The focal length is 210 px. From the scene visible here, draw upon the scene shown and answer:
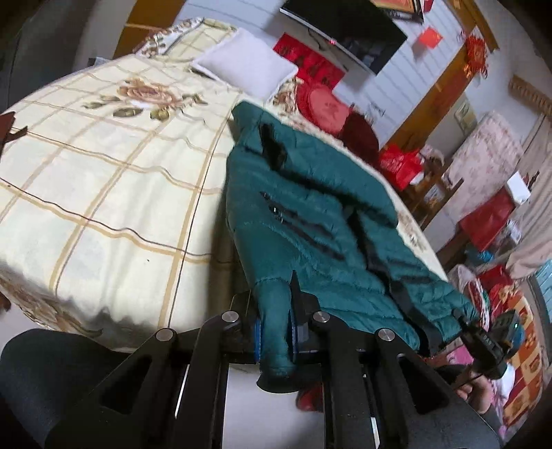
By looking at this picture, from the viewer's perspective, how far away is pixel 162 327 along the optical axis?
12.5 centimetres

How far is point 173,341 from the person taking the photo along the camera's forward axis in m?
0.063

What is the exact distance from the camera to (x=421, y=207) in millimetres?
1380

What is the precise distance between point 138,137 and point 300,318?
301 mm

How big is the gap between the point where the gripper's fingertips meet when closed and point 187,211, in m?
0.125

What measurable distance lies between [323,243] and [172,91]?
49.6cm

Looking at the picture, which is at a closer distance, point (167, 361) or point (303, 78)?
point (167, 361)

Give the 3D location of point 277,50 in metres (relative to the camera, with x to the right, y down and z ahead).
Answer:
(0.026, -1.041, 0.952)

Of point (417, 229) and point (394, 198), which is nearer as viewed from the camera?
point (417, 229)

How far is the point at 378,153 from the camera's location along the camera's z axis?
4.767 feet

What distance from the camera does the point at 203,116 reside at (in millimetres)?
385

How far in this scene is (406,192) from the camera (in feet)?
4.537

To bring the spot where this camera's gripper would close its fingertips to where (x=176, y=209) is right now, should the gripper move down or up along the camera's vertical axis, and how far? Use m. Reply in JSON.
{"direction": "up", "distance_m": 0.051}

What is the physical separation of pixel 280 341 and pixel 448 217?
2.099 metres

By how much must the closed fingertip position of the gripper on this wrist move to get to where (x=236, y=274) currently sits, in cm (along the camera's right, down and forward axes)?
(-3.3, 1.0, 6.0)

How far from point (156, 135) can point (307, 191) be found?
24.3 centimetres

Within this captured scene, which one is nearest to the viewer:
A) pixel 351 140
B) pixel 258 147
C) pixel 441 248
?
pixel 258 147

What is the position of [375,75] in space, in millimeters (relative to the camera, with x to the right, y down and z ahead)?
(651, -958, 988)

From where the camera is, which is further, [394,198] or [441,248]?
[441,248]

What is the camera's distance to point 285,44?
923mm

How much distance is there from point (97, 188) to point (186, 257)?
4.76 inches

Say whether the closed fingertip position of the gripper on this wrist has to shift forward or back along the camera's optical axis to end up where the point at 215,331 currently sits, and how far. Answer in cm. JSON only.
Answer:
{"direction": "back", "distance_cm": 6.1}

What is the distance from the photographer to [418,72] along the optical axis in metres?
1.001

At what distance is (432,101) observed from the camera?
115.3cm

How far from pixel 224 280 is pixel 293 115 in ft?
3.677

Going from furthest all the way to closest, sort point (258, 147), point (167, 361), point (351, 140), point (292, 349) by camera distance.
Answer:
point (351, 140), point (258, 147), point (292, 349), point (167, 361)

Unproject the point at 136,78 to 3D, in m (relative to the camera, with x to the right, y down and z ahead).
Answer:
(-0.350, -0.378, 0.360)
